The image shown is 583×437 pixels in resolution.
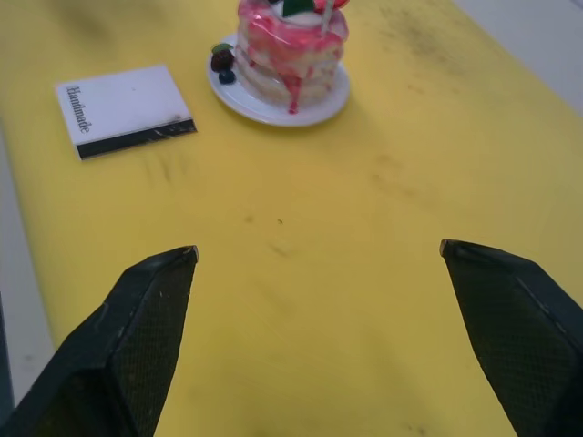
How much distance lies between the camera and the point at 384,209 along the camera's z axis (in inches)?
10.38

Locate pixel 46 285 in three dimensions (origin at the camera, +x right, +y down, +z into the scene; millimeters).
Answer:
(-139, 40, 201)

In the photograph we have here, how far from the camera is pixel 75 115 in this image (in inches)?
9.97

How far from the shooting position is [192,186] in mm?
245

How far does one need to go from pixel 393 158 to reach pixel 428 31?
0.689 ft

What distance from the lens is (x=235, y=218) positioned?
239 mm

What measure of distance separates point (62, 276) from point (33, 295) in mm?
19

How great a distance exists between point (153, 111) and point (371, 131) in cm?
17.6

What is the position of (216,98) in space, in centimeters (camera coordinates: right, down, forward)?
(-6.0, -9.6, 29.1)

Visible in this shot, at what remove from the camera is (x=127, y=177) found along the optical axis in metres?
0.240

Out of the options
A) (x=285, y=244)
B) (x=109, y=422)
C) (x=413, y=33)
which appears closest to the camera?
(x=109, y=422)

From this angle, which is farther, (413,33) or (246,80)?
(413,33)

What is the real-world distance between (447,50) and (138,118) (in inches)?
13.09

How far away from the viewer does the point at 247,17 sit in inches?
9.81

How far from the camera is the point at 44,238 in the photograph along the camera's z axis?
0.697ft

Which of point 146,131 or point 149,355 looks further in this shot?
point 146,131

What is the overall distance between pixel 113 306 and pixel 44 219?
19.4 cm

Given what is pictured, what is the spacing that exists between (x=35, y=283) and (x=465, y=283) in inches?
8.86

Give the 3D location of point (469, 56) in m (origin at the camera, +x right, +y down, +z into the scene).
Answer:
(0.200, -0.176, 0.389)

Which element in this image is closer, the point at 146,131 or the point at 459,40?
the point at 146,131

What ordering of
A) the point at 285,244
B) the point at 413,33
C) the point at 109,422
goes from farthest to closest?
the point at 413,33
the point at 285,244
the point at 109,422

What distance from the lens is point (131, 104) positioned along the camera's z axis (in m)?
0.265

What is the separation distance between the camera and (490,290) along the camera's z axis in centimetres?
8.0
